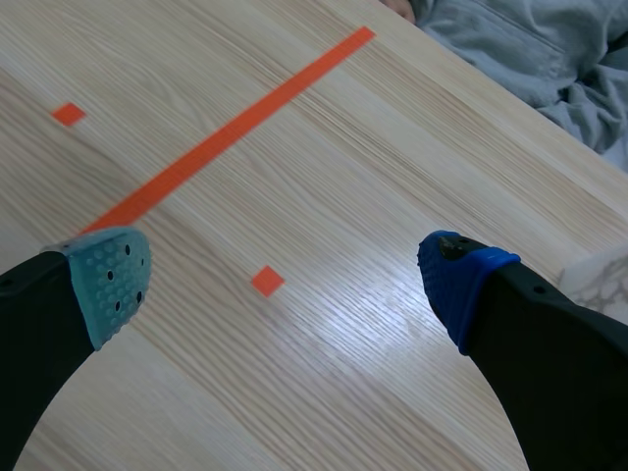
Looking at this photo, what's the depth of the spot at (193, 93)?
0.357 meters

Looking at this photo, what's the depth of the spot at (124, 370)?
0.244 meters

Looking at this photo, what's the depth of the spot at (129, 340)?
0.253 meters

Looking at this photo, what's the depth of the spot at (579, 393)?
0.067 meters

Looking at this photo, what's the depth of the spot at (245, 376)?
0.260 meters

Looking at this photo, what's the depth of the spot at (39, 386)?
0.082 meters

